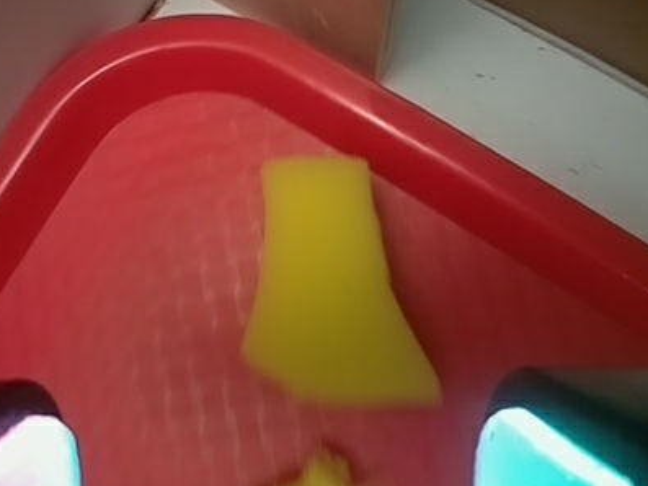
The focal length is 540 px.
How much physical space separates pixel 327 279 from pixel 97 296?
72 mm

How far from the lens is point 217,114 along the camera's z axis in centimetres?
15.6

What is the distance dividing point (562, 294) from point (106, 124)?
5.39 inches

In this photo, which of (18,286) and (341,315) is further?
(18,286)

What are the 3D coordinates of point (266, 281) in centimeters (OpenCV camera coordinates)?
(-1.3, 0.9, 12.3)

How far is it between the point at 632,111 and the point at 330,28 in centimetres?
9.1

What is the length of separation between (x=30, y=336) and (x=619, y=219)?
17.1 cm

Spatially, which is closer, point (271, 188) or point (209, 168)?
point (271, 188)

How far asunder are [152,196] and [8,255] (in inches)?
1.79

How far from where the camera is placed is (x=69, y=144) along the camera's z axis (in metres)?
0.148

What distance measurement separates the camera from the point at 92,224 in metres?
0.152

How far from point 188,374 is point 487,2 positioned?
0.458 feet

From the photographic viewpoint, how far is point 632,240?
0.456 ft

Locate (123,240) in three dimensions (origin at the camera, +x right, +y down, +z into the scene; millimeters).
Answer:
(-58, -1, 152)

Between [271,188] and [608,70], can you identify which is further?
[608,70]

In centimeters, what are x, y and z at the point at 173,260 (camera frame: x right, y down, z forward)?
(-4.3, 0.5, 15.1)

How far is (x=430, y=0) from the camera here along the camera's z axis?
0.538ft

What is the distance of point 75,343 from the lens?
148 millimetres

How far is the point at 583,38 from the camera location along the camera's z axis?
0.156 metres

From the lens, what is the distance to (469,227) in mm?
150

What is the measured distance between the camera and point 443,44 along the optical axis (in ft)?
0.534
